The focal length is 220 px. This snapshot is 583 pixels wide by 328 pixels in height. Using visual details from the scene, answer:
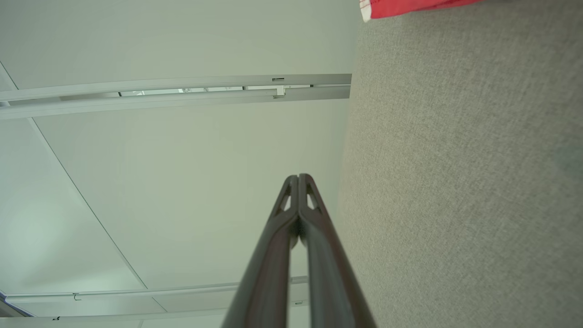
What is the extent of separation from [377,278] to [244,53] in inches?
20.11

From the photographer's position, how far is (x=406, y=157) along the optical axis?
229mm

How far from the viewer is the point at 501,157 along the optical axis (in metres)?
0.132

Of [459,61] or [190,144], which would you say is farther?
[190,144]

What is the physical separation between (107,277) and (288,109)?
0.922 metres

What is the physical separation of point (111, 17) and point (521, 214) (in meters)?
0.709

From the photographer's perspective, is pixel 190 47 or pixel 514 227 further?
pixel 190 47

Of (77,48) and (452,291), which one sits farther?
(77,48)

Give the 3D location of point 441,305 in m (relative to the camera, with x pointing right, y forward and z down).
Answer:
(0.128, 0.185, 0.124)

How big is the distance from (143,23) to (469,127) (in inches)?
24.11

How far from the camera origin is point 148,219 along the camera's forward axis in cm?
71.2

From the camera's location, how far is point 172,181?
0.609m

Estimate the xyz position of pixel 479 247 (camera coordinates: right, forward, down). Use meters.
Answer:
(0.129, 0.148, 0.059)

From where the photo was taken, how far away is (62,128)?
57.5cm

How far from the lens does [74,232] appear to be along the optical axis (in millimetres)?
725

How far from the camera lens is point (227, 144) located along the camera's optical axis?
564 millimetres

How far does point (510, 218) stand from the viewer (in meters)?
0.127

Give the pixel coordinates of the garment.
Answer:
(410, 6)
